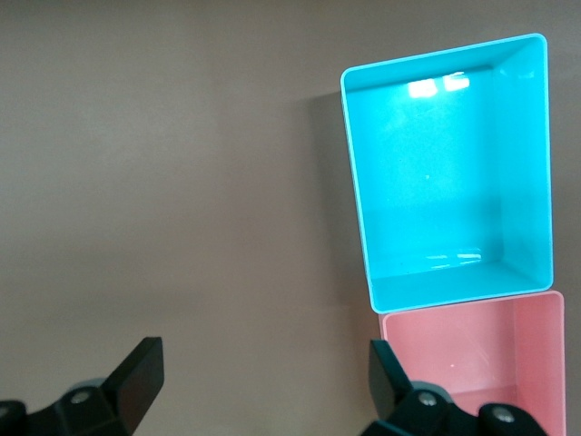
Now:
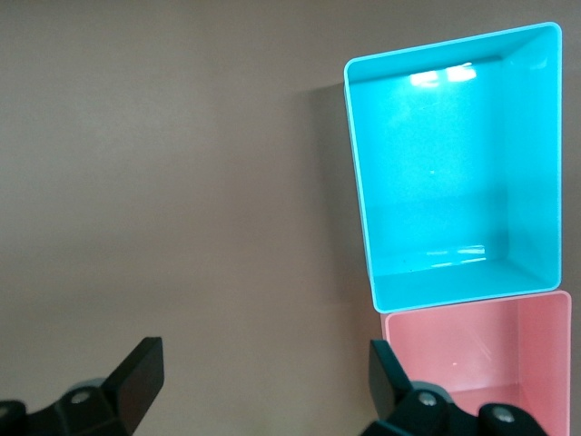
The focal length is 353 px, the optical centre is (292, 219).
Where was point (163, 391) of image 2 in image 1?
[164, 392]
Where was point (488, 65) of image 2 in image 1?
[480, 74]
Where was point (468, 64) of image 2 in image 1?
[460, 73]
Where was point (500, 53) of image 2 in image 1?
[491, 62]
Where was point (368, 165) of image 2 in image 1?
[365, 170]
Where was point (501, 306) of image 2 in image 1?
[496, 306]
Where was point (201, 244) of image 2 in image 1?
[203, 248]
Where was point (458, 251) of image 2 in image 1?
[455, 254]
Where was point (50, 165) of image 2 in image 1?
[58, 171]
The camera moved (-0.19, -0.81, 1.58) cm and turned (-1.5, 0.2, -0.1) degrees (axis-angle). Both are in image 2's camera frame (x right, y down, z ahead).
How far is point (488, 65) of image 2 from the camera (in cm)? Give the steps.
In image 1: (480, 74)
Lens distortion: small
With the camera's turn undone = (480, 74) rotated by (1.5, -0.2, 0.1) degrees = (481, 64)
Parallax in x = 481 - 488 = -7 px, too small to triangulate
Estimated depth ≈ 48.6 cm
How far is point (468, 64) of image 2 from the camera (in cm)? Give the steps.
In image 1: (460, 73)
Lens distortion: small
With the camera's turn undone = (460, 73) rotated by (1.5, -0.2, 0.1) degrees = (461, 63)
Parallax in x = 461 - 468 = -7 px, too small to triangulate
Estimated depth ≈ 48.6 cm
